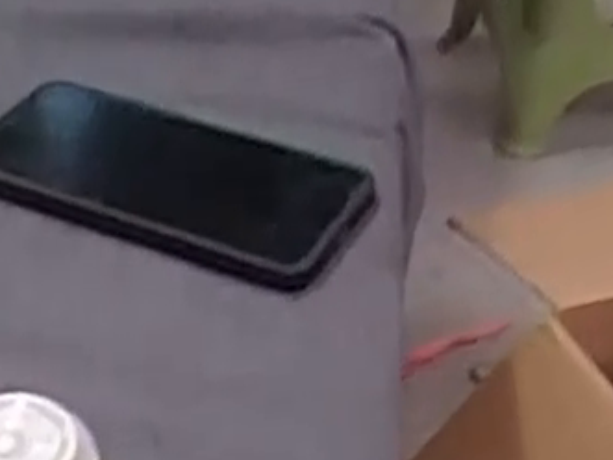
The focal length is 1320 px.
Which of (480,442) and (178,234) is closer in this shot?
(178,234)

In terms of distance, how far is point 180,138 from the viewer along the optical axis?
22.56 inches

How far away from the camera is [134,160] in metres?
0.546

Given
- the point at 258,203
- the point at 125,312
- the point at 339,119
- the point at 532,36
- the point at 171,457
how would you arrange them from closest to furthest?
1. the point at 171,457
2. the point at 125,312
3. the point at 258,203
4. the point at 339,119
5. the point at 532,36

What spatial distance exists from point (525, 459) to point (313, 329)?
51.4 centimetres

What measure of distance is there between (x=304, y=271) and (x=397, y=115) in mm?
124

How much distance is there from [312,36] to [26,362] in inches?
10.76

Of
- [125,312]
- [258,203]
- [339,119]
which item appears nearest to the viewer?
[125,312]

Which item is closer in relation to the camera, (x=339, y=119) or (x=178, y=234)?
(x=178, y=234)

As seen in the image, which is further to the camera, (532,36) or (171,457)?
(532,36)

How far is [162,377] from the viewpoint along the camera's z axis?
46.7 centimetres

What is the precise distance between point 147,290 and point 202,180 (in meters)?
0.064

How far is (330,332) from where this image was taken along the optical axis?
49.1cm

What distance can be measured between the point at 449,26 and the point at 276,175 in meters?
1.711

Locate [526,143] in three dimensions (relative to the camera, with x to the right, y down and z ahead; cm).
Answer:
(33.2, -13.0, 203.3)

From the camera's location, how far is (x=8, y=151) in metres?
0.568

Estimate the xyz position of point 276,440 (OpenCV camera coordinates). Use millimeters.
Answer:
(-10, 71, 449)

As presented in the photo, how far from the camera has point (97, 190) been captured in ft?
1.750

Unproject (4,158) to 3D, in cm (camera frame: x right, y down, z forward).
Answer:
(-13.0, -3.1, 56.2)

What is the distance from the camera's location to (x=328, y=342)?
0.486 meters

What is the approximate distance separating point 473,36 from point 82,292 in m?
1.928

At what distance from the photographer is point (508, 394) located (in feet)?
3.289

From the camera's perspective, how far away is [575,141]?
2.145m
